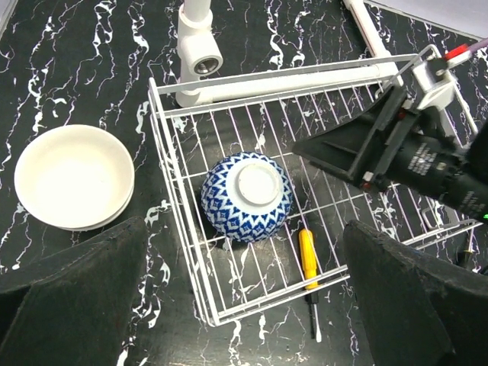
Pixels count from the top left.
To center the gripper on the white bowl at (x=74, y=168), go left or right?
That's left.
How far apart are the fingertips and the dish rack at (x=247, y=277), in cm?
roughly 30.9 centimetres
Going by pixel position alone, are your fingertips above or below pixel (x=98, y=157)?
The fingertips appear below pixel (x=98, y=157) in the picture.
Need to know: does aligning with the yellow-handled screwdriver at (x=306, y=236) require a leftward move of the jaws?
No
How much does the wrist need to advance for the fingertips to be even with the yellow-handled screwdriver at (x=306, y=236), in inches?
Roughly 6.3 inches.
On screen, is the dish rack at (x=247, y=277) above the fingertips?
No.
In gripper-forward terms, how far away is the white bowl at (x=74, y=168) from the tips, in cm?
Approximately 18.2 centimetres.
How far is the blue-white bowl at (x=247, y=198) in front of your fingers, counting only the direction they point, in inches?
5.5 inches or so.
